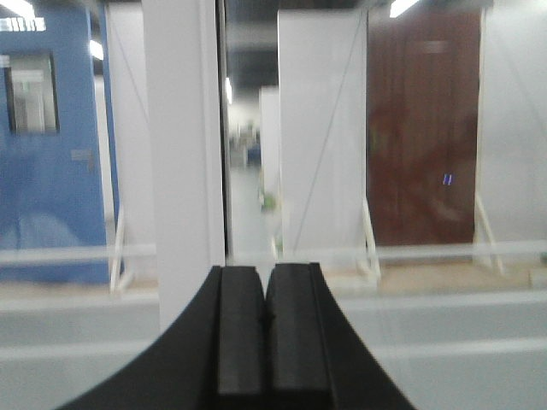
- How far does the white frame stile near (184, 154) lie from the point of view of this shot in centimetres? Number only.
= 46.1
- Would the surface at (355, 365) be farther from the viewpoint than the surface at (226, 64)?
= No.
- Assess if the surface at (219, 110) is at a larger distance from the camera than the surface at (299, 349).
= Yes.
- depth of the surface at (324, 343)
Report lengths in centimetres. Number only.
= 8.3
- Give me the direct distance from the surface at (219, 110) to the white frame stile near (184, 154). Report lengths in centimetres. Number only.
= 6.3
